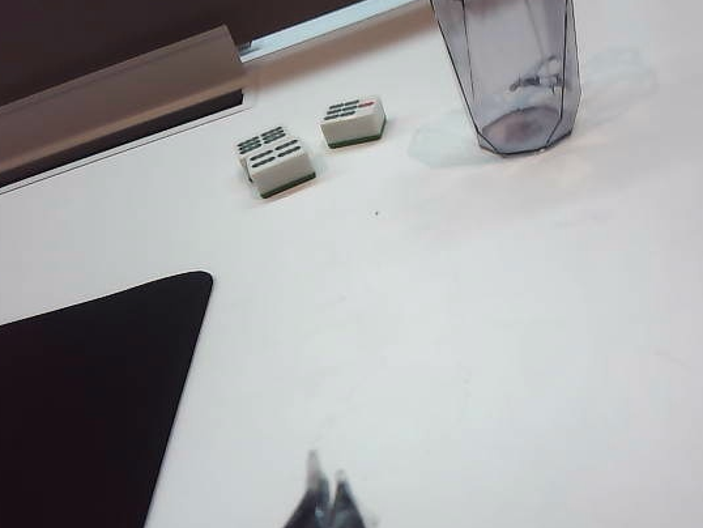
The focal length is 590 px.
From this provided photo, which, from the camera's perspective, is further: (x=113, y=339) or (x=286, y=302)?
(x=113, y=339)

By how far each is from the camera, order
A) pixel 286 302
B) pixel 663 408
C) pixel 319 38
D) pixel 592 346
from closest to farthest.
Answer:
pixel 663 408 → pixel 592 346 → pixel 286 302 → pixel 319 38

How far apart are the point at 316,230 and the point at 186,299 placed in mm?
90

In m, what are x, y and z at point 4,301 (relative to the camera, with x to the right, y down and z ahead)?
(-0.247, 0.027, 0.442)

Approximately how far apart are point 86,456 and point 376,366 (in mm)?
142

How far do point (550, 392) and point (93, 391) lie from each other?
234mm

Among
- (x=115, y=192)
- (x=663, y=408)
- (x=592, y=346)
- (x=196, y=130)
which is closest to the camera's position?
(x=663, y=408)

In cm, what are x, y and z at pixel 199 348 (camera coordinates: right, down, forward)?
(-8.2, 4.6, 32.8)

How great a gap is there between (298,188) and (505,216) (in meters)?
0.165

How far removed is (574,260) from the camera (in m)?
0.287

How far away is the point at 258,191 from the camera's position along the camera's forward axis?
0.452m

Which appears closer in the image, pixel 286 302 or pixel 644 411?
pixel 644 411

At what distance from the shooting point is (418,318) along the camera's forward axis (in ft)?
0.956

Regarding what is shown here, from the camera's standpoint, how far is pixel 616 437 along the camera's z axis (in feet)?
0.694

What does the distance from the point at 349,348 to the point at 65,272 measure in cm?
26.1

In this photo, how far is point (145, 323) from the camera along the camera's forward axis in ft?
1.175

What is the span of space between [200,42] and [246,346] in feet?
1.492

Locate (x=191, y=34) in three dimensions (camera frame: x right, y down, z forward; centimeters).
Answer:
(-17.9, -25.8, 68.0)

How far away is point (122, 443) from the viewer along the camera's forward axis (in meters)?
0.286

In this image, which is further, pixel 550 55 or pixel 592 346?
pixel 550 55

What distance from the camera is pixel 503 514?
20.4 cm

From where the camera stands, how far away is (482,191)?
35.7 centimetres

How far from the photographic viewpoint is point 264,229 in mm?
405
